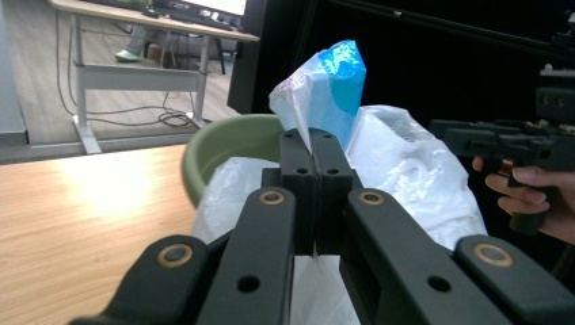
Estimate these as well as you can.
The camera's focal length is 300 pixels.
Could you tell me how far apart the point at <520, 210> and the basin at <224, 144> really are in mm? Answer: 302 mm
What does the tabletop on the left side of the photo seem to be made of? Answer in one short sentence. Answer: It seems to be made of light-coloured wood or a wood-look laminate.
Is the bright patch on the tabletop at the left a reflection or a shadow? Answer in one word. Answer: Reflection
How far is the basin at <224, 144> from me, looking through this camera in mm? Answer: 258 mm
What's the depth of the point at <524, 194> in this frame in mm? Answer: 287 mm
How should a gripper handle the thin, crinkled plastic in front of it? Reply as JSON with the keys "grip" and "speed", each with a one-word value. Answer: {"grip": "gentle", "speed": "slow"}
